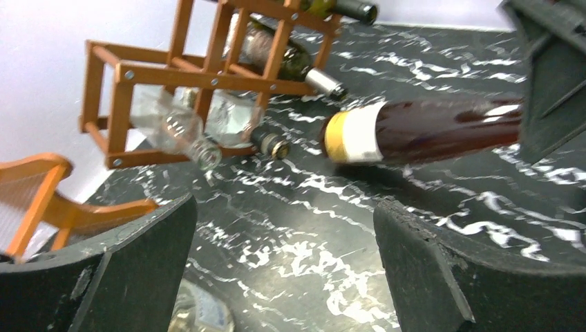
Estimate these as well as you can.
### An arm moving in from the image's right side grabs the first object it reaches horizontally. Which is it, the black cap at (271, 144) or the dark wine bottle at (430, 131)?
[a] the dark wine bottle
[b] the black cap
[a]

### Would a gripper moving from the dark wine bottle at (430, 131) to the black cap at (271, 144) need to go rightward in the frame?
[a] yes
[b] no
[b]

